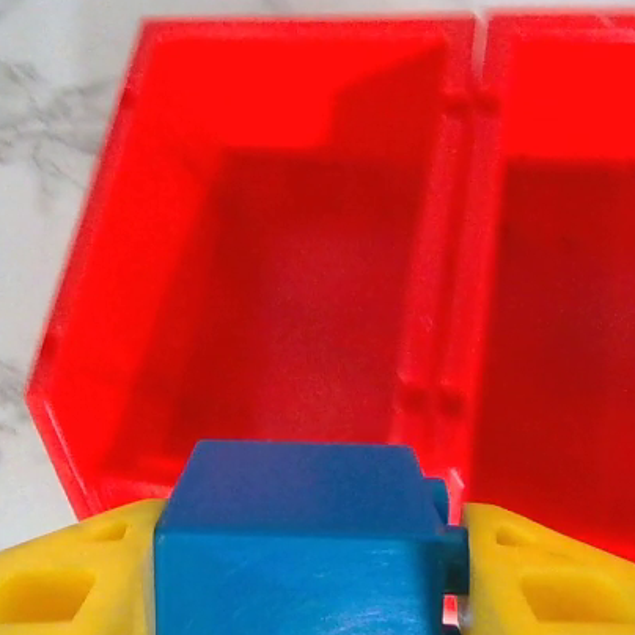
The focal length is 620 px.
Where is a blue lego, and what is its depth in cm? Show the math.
Location: (308, 557)
Opposite edges: (154, 557), (467, 557)
Apparent span = 467 − 154 = 313 px
Actual span ≈ 4.1 cm
Distance from the camera = focal length × actual span / apparent span = 620 × 4.1 / 313 = 8.1 cm
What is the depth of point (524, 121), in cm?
22.0
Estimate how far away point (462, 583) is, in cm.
8.2
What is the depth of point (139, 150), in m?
0.21
